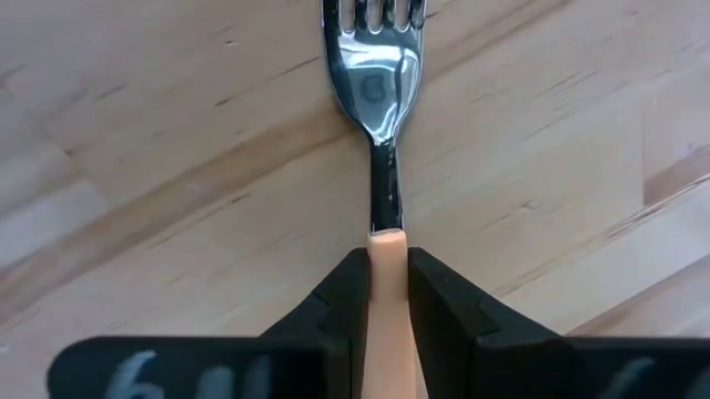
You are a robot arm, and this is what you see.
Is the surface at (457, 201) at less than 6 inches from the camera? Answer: yes
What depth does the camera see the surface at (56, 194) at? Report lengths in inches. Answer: Close to 3.1 inches.
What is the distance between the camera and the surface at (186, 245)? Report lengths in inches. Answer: Maybe 3.5 inches.
